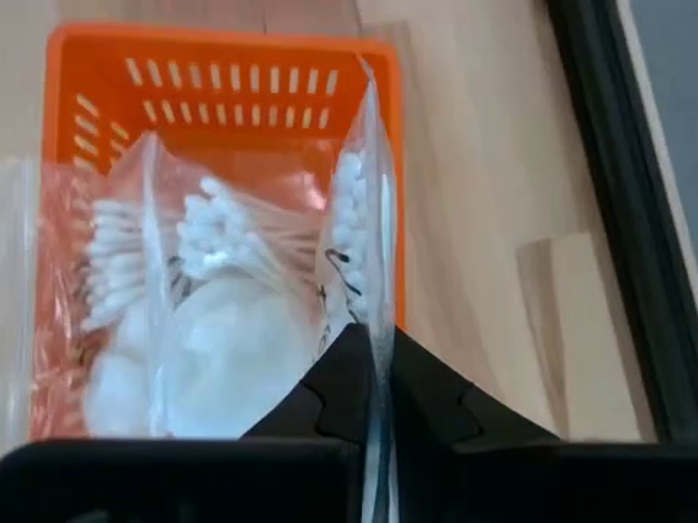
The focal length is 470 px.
**Question:** More than 30 centimetres between the camera and the orange slotted plastic basket located at (x=226, y=87)? Answer yes or no.
**Answer:** no

**Question:** i need the depth for the point at (x=28, y=270)
I need it in cm. No need to be exact.
**Answer:** It's roughly 13 centimetres from the lens.

**Question:** is the point at (x=214, y=276) further away than 6 centimetres from cam
Answer yes or no.
**Answer:** yes

**Question:** Please report the distance between the lens and the point at (x=64, y=297). I need it in cm. No need to be exact.
**Answer:** 14 centimetres, roughly.

**Question:** In terms of distance to the camera, which is greater: the point at (x=79, y=366) or the point at (x=188, y=22)?
**Answer:** Looks like the point at (x=188, y=22).

**Question:** The point at (x=569, y=455) — depth, in cm? No need to be exact.
**Answer:** The point at (x=569, y=455) sits about 4 centimetres away.

